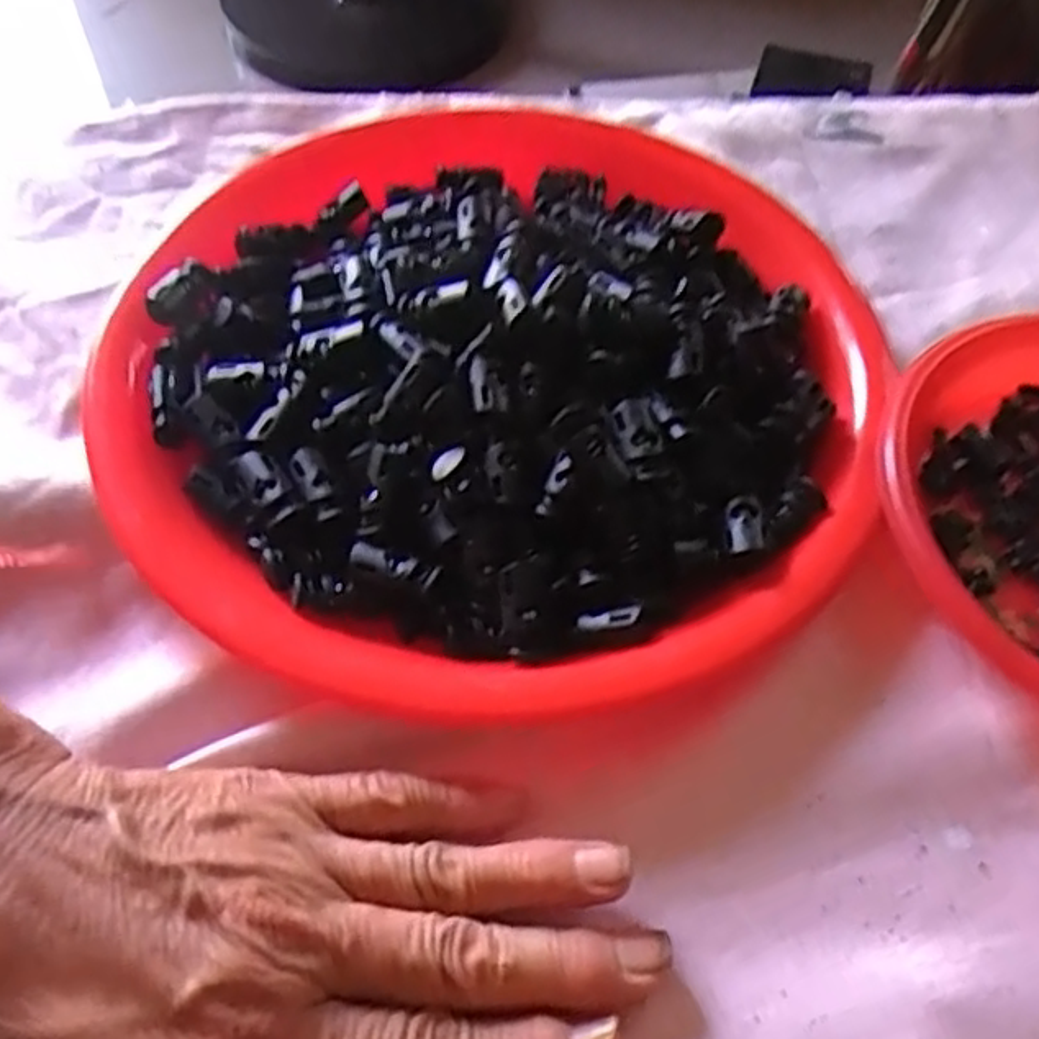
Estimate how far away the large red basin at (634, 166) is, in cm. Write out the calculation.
Opposite edges: (81, 399), (890, 399)
True size ≈ 27.4 cm
Size in the image = 890 - 81 = 809 px
Focal length ≈ 980 px
Distance = focal length × true size / size in the image = 980 × 27.4 / 809 = 33.2 cm
